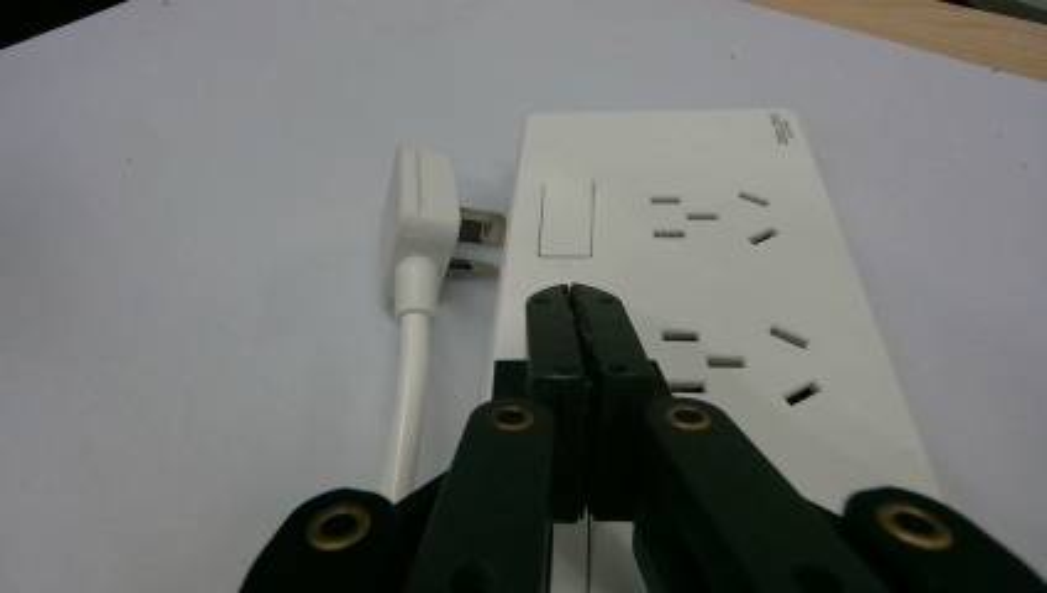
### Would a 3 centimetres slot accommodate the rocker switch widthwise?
yes

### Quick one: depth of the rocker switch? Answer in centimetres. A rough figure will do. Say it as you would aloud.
fourteen centimetres

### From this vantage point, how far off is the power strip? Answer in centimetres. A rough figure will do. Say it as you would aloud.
thirteen centimetres

